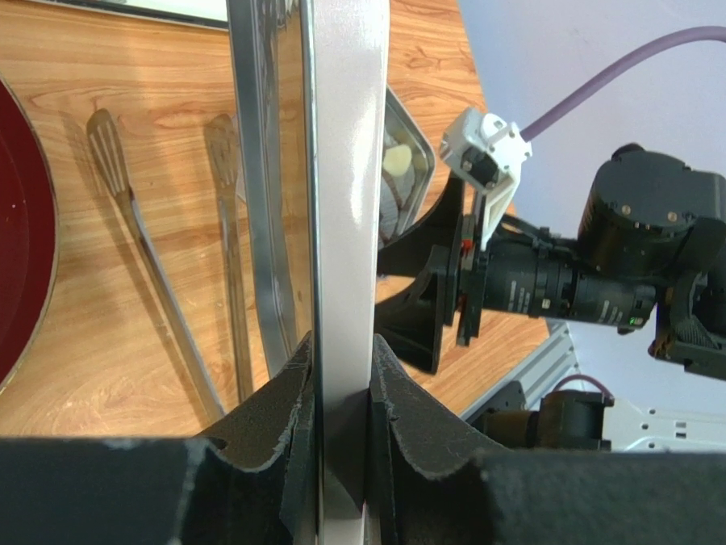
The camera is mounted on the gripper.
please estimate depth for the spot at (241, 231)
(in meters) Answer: 0.433 m from the camera.
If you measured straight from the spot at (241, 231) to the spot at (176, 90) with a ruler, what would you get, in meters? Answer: Estimated: 0.122 m.
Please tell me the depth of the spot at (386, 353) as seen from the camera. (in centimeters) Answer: About 12.5 cm.
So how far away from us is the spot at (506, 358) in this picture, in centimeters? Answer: Looks like 71.1 cm.
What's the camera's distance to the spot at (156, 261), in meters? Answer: The depth is 0.371 m.
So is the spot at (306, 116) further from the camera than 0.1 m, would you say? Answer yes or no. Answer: No.
